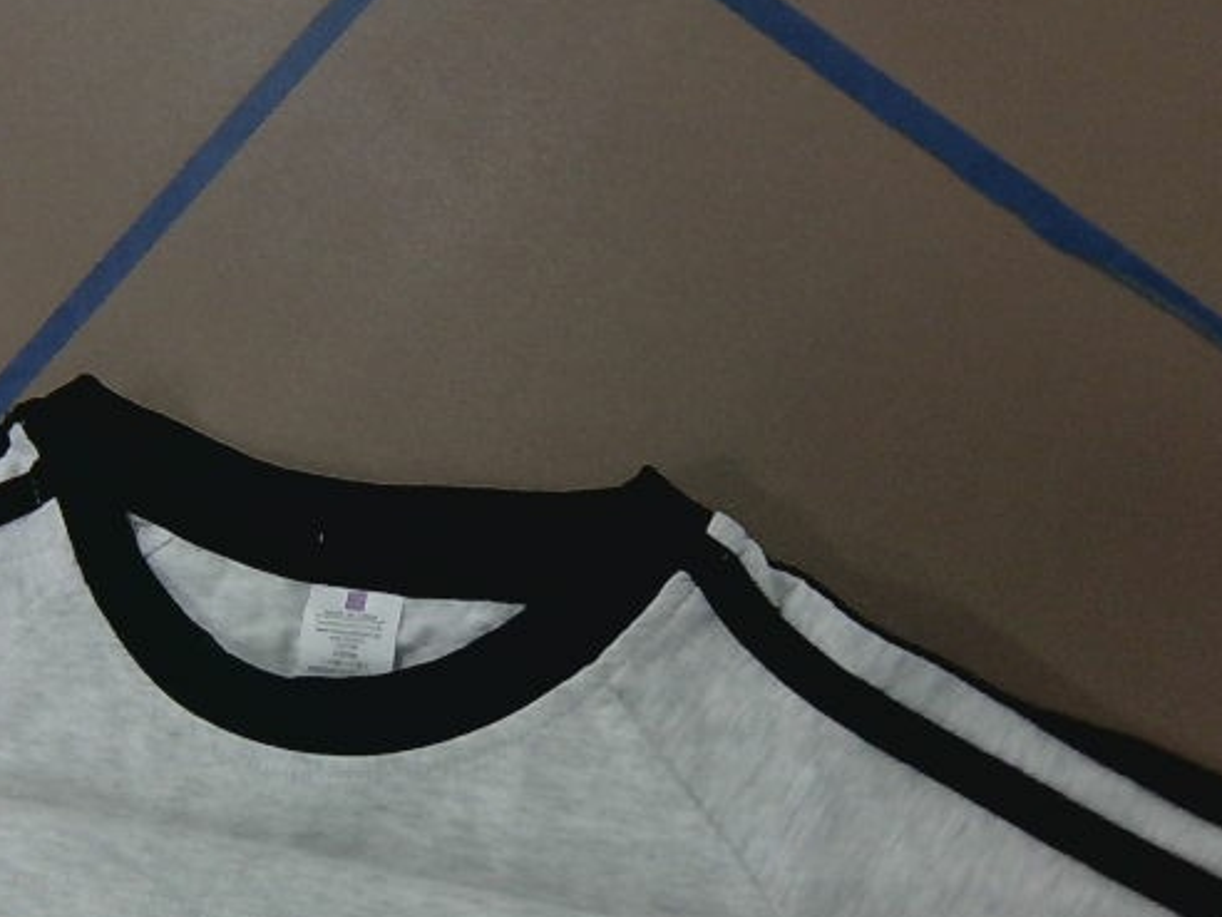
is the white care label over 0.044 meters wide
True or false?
false
